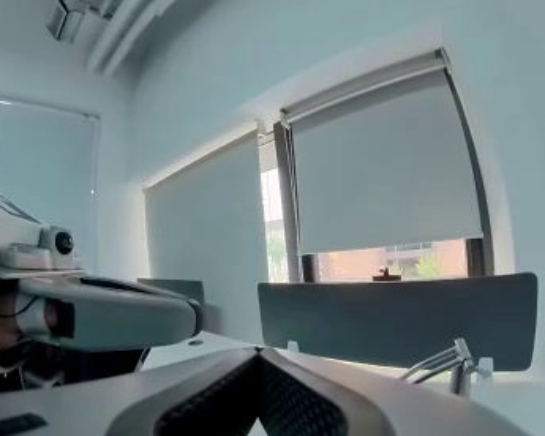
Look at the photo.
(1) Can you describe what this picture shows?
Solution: A gripper's dark jaws point across a white table toward dark upright panels and windows with blinds mostly lowered, with part of a robot-like device on the left.
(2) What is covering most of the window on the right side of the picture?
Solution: It is a pale roller blind.
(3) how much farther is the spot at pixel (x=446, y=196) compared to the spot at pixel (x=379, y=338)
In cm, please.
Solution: 16.1
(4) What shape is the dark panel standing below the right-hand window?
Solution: A wide rectangle with rounded corners
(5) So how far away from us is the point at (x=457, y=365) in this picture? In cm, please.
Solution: 18.7
